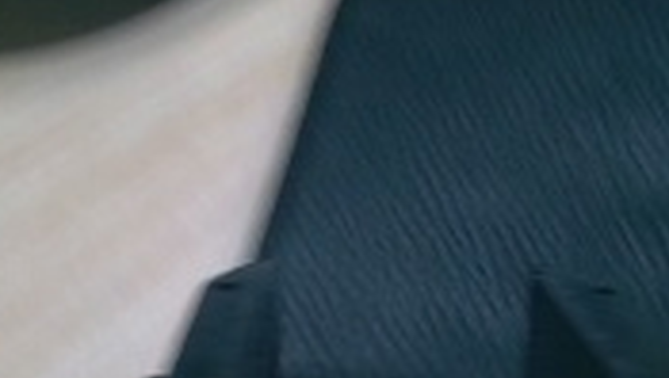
Query: which of the case near (548, 116) and the surface at (24, 108) does the camera see from farther away
Result: The surface at (24, 108).
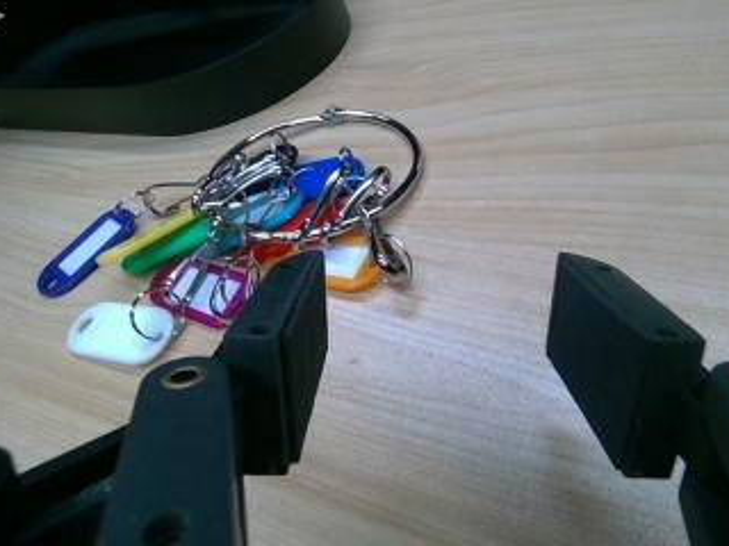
Query: which of the surface at (185, 46) and the surface at (354, 310) does the camera see from farther away
Result: The surface at (185, 46).
